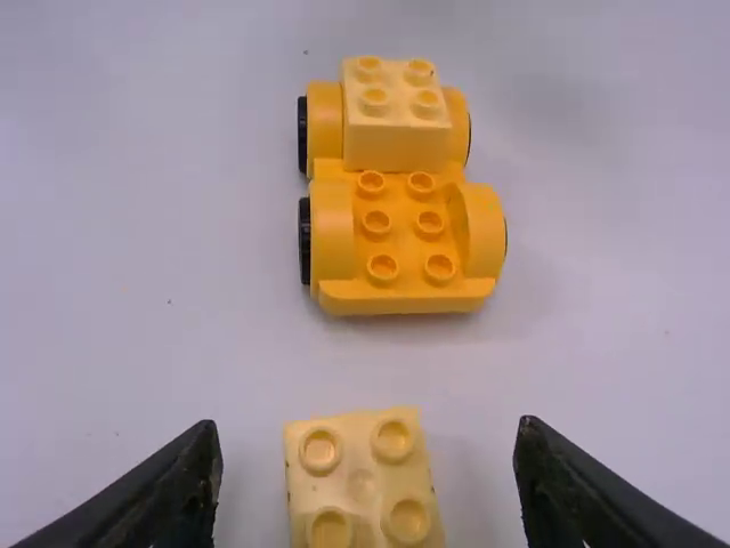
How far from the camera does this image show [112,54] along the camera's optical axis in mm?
200

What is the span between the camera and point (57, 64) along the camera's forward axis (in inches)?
7.53

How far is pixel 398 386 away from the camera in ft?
0.430

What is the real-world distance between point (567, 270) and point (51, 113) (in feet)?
0.680

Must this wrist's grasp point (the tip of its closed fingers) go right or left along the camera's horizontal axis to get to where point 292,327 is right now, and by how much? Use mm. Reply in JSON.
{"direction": "left", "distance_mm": 23}

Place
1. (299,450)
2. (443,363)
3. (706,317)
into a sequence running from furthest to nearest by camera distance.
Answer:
(706,317), (443,363), (299,450)

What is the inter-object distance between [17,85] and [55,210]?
7.4 centimetres

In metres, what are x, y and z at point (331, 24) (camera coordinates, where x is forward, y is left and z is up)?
(0.234, 0.018, 0.134)

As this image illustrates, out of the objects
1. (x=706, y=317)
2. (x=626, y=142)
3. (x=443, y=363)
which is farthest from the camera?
(x=626, y=142)

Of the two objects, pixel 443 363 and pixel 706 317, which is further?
pixel 706 317

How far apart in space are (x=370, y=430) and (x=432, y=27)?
22.6 cm

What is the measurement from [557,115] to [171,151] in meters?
0.174

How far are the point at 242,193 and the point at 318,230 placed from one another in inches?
2.25

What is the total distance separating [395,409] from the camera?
105 millimetres

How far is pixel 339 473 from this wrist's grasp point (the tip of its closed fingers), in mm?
9

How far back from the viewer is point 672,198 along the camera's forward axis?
19.0cm

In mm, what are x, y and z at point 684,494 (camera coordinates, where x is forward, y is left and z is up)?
(123, -89, -60)

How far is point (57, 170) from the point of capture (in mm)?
160

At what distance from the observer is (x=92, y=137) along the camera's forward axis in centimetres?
17.1

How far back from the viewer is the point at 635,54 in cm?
25.3

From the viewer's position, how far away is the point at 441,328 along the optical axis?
5.64 inches

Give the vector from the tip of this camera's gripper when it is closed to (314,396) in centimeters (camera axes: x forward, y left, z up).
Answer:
(3.2, 1.5, 0.2)

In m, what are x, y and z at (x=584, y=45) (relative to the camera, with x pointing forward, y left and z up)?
(0.252, -0.124, 0.133)

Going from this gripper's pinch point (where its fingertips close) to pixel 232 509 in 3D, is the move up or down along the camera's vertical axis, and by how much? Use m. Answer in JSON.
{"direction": "down", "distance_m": 0.022}

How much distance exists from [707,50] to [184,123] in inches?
11.76

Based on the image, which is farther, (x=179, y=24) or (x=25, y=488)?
(x=179, y=24)
